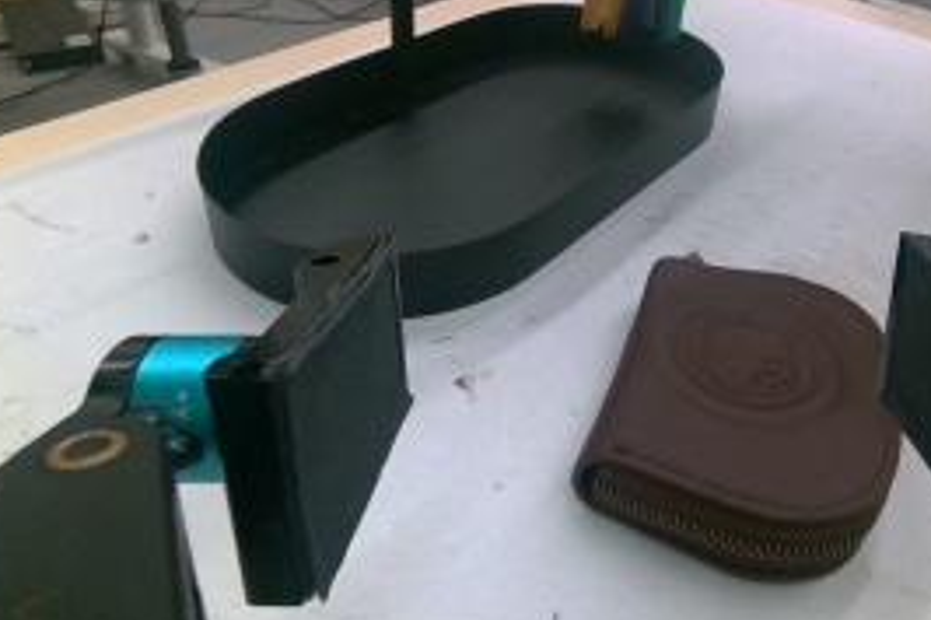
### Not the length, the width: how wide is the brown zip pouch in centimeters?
around 8.2 cm

